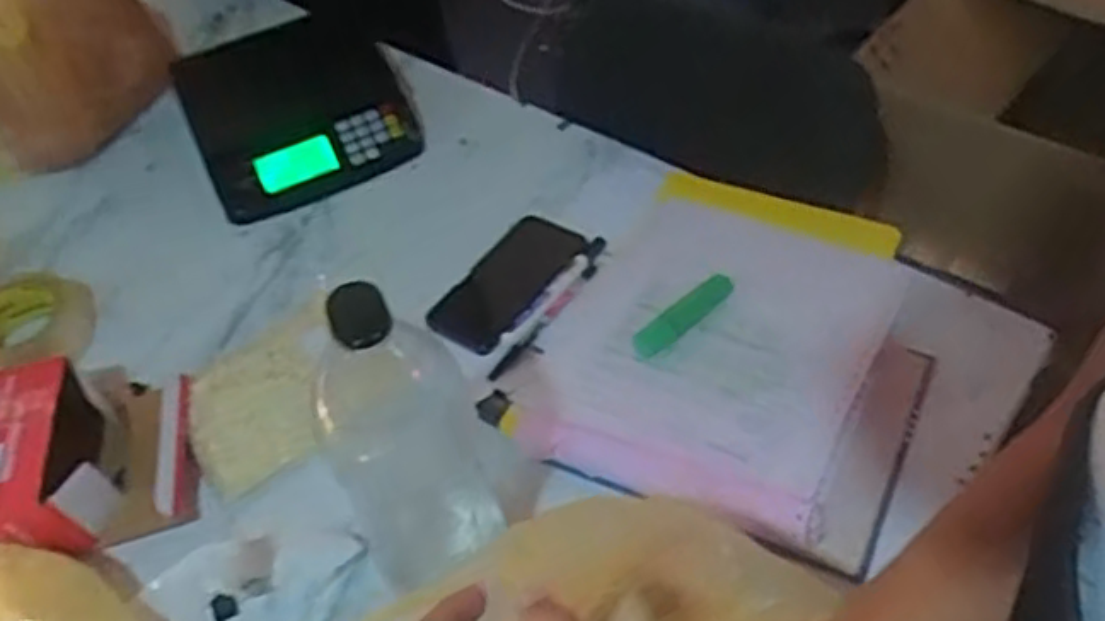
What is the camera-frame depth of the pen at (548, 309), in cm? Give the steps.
Edges: (604, 238), (495, 381)
Actual span across the line of sight: about 16.3 cm
Apparent span = sqrt((604 - 495)^2 + (381 - 238)^2) = 180 px
Focal length: about 1000 px
Distance = focal length * actual span / apparent span = 1000 * 16.3 / 180 = 90.6 cm
